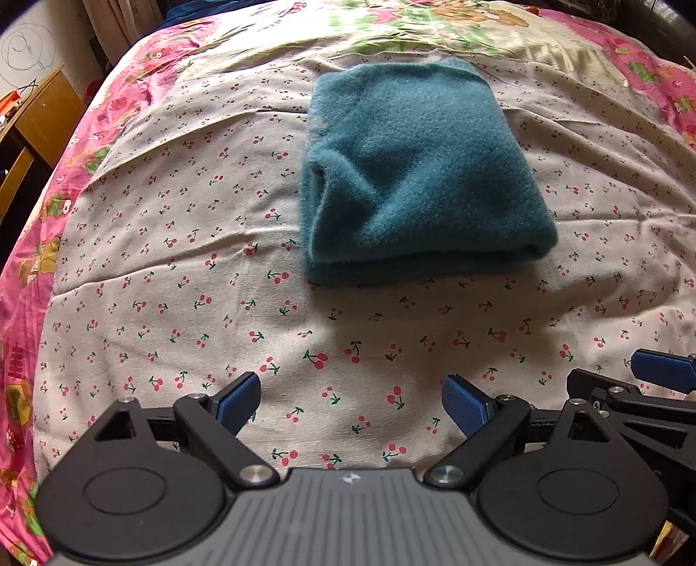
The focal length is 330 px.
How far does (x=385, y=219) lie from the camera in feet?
0.77

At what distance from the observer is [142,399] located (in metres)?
0.24

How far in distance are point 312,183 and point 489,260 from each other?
15.9cm

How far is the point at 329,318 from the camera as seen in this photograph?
0.27 m

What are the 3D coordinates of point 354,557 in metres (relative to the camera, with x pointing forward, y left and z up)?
(0.037, 0.000, -0.037)

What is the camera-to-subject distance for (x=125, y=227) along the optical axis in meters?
0.33

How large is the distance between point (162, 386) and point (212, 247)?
140 mm

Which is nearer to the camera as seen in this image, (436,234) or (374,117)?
(436,234)

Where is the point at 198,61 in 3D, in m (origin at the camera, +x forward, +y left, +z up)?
(0.471, 0.312, 0.493)

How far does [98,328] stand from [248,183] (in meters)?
0.23

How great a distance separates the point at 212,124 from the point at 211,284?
23.2 cm

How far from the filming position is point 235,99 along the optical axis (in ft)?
1.21

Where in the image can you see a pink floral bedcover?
(26, 261)

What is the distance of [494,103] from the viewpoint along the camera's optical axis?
27.7 centimetres

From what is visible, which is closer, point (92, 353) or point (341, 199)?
point (341, 199)

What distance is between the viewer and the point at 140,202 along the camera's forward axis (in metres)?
0.34

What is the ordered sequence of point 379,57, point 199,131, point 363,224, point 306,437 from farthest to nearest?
point 379,57 > point 199,131 > point 363,224 > point 306,437

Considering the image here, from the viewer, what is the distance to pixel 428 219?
0.739 ft

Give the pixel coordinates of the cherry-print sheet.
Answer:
(174, 261)
